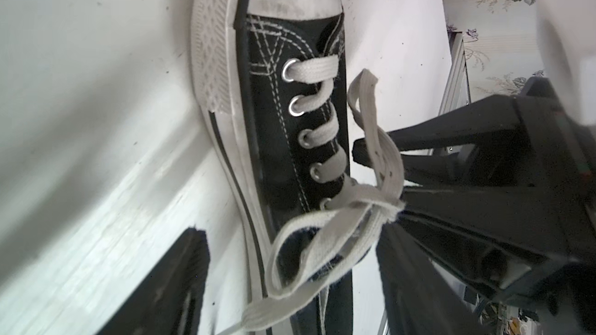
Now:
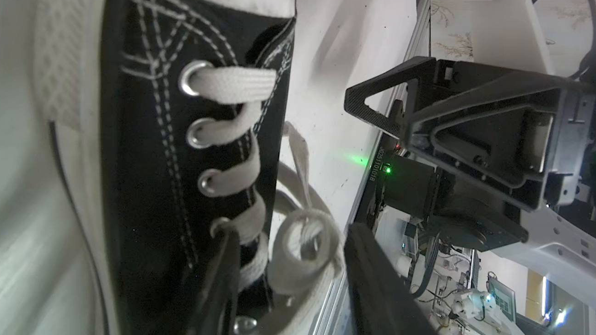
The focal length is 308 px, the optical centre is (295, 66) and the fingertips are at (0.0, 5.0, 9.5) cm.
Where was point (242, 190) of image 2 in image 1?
[328, 142]
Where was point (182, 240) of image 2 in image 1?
[299, 178]
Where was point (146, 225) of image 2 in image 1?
[276, 167]
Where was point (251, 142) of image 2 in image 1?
[329, 108]
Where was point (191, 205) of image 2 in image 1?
[295, 155]
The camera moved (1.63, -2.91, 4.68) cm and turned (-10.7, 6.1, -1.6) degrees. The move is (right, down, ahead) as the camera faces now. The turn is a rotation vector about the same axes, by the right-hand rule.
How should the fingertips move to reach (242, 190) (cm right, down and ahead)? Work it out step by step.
Match in image 1: (328, 142)
Lens distortion: small
With the camera's turn undone = (328, 142) rotated by (10.7, -6.1, 1.6) degrees = (293, 83)
Disparity in y = 83 - 190 = -107 px
Pixels from centre = 83 - 66 = 17 px
Depth = (focal length · move down - pixels from centre · move ahead) / disparity = (308 · (-2.91) - 17 · 4.68) / (-107) = (-896.28 - 79.56) / (-107) = -975.84 / (-107) = 9.1 cm
Right of the camera ≈ -1.6 cm
Down from the camera ≈ 3.4 cm
From the fingertips = (right, down, depth) - fingertips = (-1.6, 3.4, 9.1) - (0.0, 5.0, 9.5) = (-1.6, -1.6, -0.4) cm
Is that point where the fingertips would close? maybe
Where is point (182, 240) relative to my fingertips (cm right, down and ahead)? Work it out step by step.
Match in image 1: (299, 178)
Lens distortion: small
With the camera's turn undone = (299, 178) rotated by (10.7, -6.1, 1.6) degrees = (264, 116)
Disparity in y = 116 - 240 = -124 px
Pixels from centre = 116 - 66 = 50 px
Depth = (focal length · move down - pixels from centre · move ahead) / disparity = (308 · (-2.91) - 50 · 4.68) / (-124) = (-896.28 - 234) / (-124) = -1130.28 / (-124) = 9.1 cm
Right of the camera ≈ -3.3 cm
Down from the camera ≈ 4.8 cm
From the fingertips = (right, down, depth) - fingertips = (-3.3, 4.8, 9.1) - (0.0, 5.0, 9.5) = (-3.3, -0.2, -0.4) cm
Is that point where the fingertips would close? maybe
